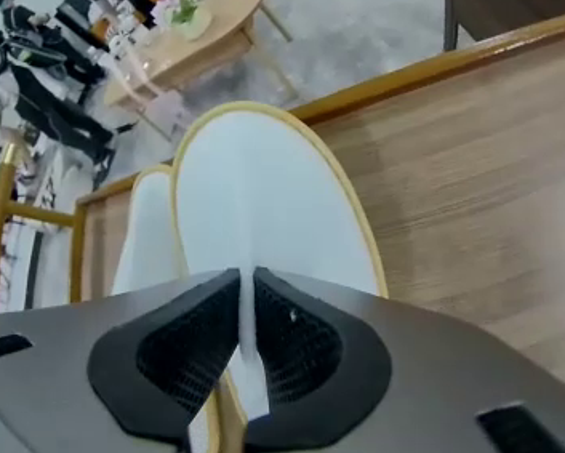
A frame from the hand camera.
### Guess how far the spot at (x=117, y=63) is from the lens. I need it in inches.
27.3 inches

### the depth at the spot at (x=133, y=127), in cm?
152.1 centimetres

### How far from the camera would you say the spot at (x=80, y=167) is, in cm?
152.1 centimetres

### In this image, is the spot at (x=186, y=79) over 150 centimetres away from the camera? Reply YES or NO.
NO

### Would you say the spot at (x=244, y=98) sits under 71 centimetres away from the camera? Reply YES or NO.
NO

